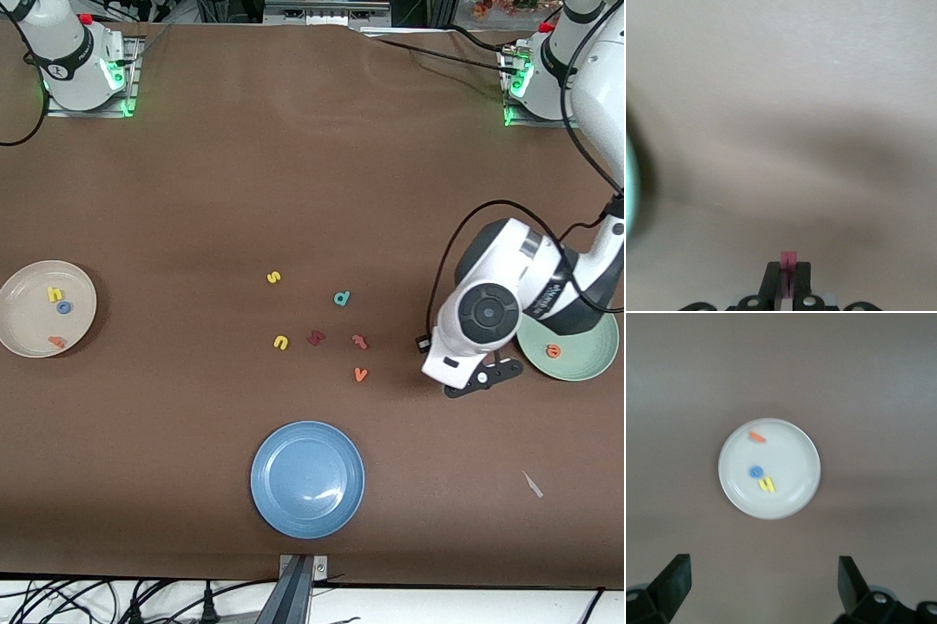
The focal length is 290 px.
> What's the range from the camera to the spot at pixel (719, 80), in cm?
Approximately 22.6cm
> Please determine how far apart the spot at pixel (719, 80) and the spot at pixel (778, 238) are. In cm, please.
Approximately 13.4cm
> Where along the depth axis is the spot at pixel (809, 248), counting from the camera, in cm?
Approximately 24.0cm
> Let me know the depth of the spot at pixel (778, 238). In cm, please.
Approximately 24.5cm
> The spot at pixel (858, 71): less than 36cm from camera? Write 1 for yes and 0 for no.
1
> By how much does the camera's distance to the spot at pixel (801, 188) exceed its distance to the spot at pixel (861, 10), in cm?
Approximately 3.8cm
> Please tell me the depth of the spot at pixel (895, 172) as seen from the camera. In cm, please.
Approximately 21.0cm
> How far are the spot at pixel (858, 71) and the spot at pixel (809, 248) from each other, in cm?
Approximately 14.4cm
